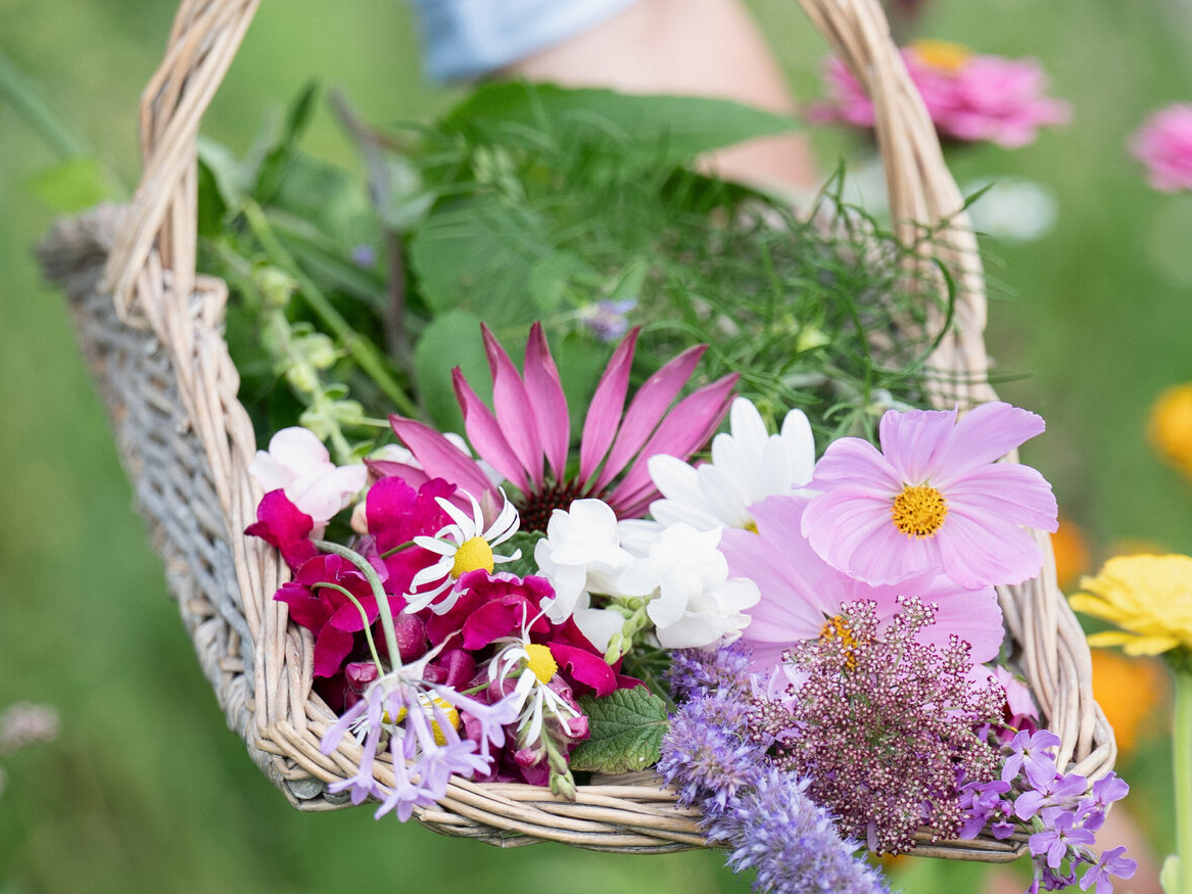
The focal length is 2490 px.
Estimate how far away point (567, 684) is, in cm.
68.0
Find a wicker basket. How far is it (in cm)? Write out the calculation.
Position in the image: (219, 440)
Edges: (86, 360), (984, 396)
Size in pixels = √((984 − 86)² + (396 − 360)²) = 899 px
Actual size ≈ 27.7 cm
Depth = focal length × actual size ÷ size in pixels = 2490 × 27.7 ÷ 899 = 76.7 cm
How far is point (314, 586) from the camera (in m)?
0.684
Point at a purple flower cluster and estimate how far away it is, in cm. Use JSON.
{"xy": [770, 811], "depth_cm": 62.5}
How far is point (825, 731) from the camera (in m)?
0.646
